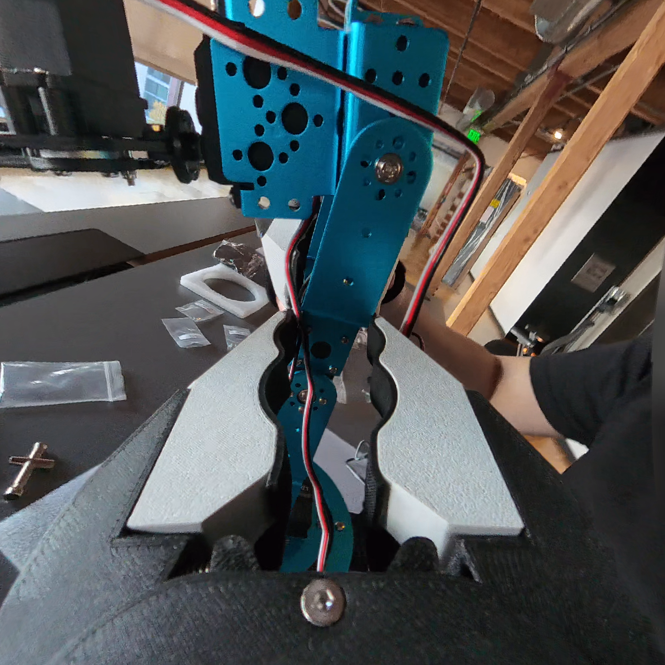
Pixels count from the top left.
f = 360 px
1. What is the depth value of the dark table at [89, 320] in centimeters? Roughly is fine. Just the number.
43
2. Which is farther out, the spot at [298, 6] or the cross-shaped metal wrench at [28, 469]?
cross-shaped metal wrench at [28, 469]
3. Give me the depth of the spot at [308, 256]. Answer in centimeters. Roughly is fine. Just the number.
13
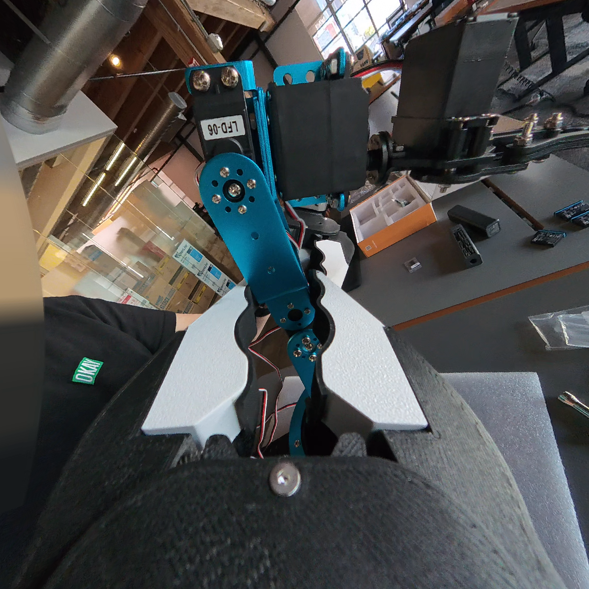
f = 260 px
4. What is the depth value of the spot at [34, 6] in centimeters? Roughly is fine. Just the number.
219
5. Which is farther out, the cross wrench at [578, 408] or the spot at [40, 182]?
spot at [40, 182]
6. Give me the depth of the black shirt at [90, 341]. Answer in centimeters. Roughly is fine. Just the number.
34
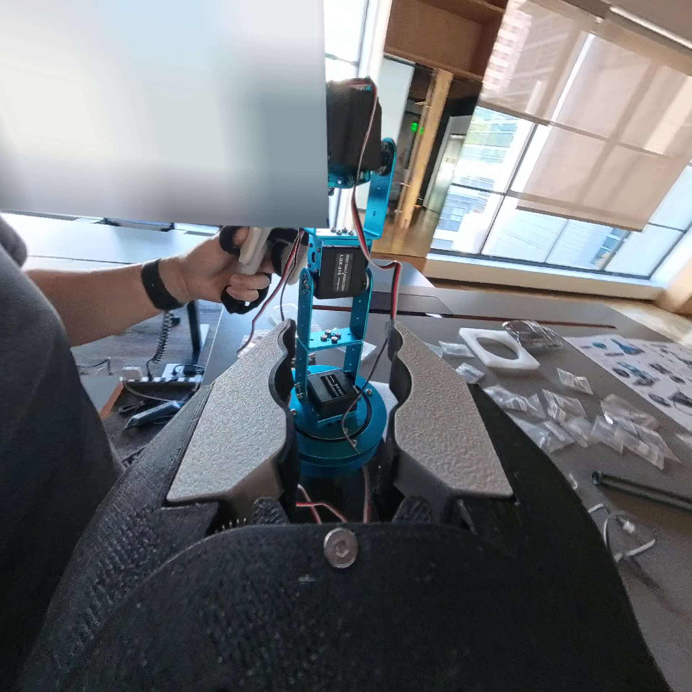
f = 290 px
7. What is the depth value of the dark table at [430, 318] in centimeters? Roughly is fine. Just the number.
68
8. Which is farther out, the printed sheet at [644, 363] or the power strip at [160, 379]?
power strip
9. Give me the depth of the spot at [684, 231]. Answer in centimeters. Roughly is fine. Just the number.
471
